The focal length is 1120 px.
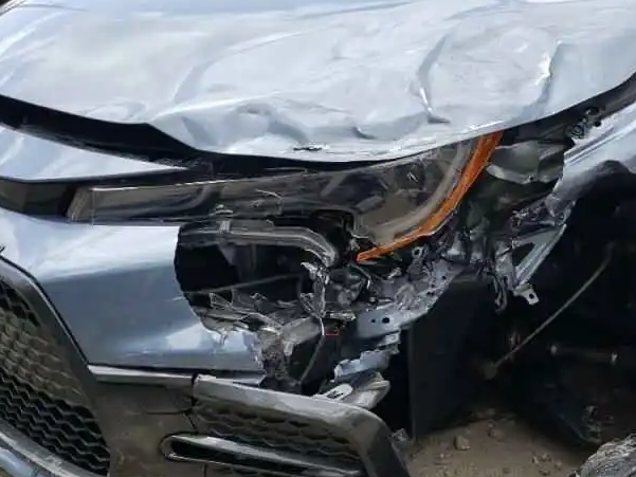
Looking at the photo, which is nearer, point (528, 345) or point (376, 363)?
point (376, 363)

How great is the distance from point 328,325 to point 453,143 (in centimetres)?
41

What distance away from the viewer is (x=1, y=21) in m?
2.67

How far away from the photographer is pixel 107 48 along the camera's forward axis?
229cm

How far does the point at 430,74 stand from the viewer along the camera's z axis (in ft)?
6.74

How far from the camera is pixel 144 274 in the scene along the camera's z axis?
1.95m

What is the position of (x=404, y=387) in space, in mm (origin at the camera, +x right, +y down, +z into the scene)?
(173, 297, 2228)

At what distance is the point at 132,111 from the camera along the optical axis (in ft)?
6.78

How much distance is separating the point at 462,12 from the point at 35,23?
0.94 meters

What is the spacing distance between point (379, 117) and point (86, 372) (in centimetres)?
68

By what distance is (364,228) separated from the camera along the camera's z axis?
6.74 feet

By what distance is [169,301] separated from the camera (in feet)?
6.42

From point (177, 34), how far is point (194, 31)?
0.03 meters

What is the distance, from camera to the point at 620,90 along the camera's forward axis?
2.10 meters

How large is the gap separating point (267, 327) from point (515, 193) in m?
0.52

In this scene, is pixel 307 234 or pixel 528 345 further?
pixel 528 345

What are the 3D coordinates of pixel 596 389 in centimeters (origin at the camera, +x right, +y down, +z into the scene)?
(66, 36, 260)

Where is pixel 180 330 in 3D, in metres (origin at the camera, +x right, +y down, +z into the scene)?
(-0.23, 0.16, 1.96)

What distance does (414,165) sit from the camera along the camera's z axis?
2012mm

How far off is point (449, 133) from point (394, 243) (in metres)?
0.23

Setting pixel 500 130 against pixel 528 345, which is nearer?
pixel 500 130
